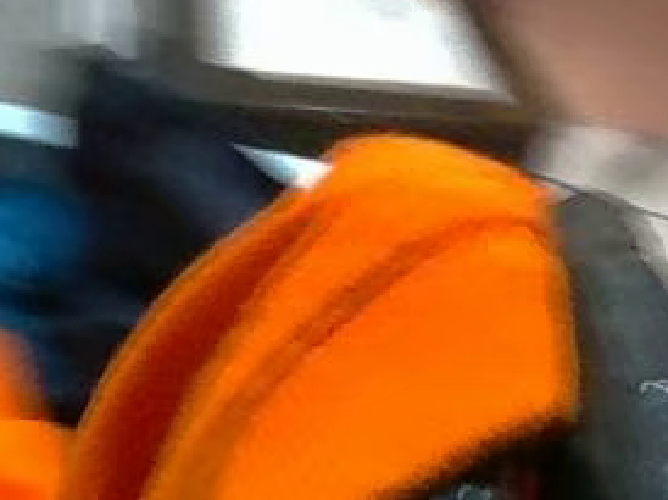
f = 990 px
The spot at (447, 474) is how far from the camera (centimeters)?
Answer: 6
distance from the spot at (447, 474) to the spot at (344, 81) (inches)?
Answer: 37
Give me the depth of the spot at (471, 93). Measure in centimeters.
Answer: 101
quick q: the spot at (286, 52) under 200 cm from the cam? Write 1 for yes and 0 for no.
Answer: 1
